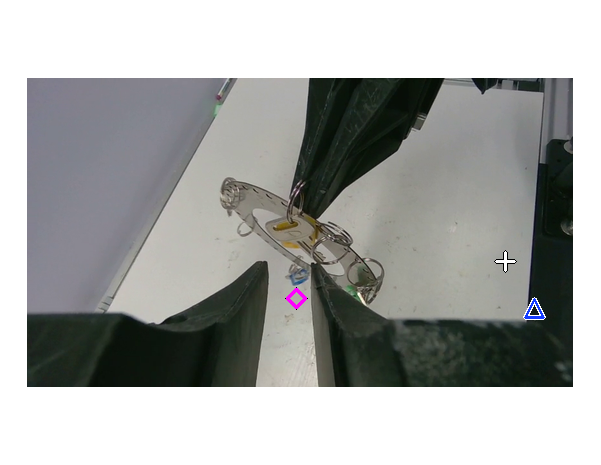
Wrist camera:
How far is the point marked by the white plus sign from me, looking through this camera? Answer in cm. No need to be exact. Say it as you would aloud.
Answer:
forty-five centimetres
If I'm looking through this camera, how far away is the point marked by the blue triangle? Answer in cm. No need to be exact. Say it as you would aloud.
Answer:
forty-two centimetres
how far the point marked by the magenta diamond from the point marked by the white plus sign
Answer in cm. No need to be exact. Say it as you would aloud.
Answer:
thirty-five centimetres
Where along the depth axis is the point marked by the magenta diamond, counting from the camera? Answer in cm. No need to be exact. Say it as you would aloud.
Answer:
forty-nine centimetres
